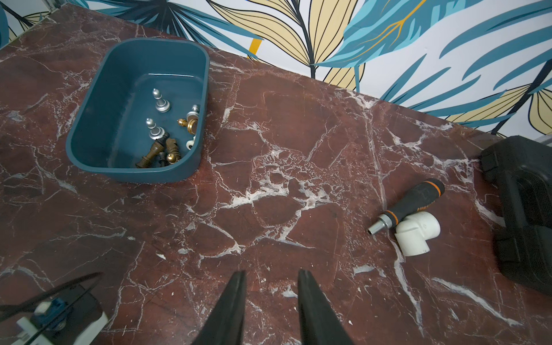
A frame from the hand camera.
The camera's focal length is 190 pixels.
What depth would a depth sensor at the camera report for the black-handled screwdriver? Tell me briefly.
Estimated at 12.3 inches.

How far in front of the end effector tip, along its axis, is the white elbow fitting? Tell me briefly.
Looks like 6.0 inches.

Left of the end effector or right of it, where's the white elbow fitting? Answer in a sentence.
I'd say right.

